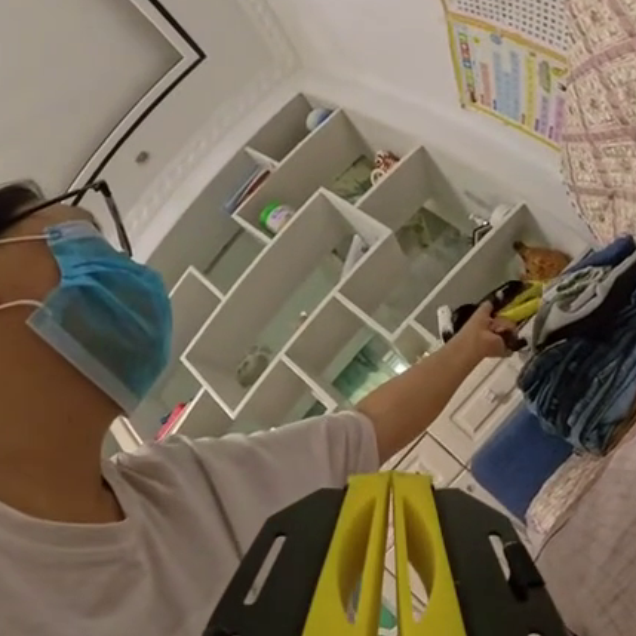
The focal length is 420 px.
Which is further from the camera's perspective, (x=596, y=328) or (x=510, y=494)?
(x=510, y=494)

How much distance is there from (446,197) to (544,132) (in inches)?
43.89

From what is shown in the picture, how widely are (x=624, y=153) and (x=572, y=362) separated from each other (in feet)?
2.505

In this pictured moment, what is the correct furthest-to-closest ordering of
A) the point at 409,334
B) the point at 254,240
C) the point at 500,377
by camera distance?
1. the point at 254,240
2. the point at 409,334
3. the point at 500,377

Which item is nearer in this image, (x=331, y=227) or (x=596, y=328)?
(x=596, y=328)

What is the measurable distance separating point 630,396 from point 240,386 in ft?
9.828

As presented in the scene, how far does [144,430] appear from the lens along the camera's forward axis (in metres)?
3.294

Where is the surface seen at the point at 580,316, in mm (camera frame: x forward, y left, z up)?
(1133, -781, 56)

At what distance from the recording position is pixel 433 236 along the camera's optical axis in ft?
12.595

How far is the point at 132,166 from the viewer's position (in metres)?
3.829

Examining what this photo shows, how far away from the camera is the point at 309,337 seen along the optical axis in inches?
118.87

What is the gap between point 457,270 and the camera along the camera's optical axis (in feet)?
8.557

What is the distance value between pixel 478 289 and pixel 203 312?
2.238m

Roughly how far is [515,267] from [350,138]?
187.0 centimetres

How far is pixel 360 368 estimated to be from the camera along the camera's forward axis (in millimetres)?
3431

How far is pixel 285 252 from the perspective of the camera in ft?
11.227

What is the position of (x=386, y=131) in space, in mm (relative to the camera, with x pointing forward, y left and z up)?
(3336, -471, 1531)

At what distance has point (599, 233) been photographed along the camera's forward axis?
5.150 feet

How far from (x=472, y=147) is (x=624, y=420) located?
7.549 ft

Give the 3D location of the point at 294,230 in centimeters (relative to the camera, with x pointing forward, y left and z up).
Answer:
(333.6, 19.1, 67.7)

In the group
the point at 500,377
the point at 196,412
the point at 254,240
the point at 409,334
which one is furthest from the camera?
the point at 254,240

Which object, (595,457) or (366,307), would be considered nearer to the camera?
(595,457)

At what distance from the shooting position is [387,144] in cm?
348.6
